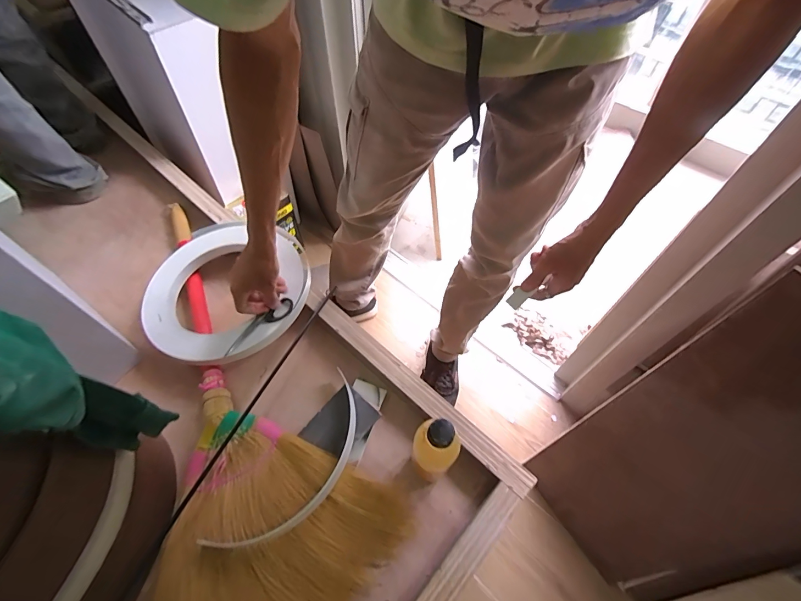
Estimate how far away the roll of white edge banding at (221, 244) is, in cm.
66.6
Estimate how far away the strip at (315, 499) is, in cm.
52.9
